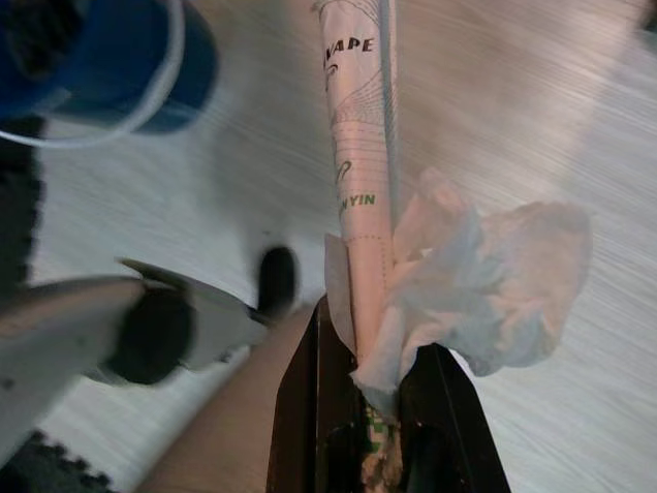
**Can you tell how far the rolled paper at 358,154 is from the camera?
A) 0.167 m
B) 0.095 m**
B

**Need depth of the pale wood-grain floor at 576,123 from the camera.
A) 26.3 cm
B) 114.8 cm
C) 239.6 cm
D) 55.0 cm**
D

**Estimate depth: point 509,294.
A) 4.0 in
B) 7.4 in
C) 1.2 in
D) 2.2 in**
A

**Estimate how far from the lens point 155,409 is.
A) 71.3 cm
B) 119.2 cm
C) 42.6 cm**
A

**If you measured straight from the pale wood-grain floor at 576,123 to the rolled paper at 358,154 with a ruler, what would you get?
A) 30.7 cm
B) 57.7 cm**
B

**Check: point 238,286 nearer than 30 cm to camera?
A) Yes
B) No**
B

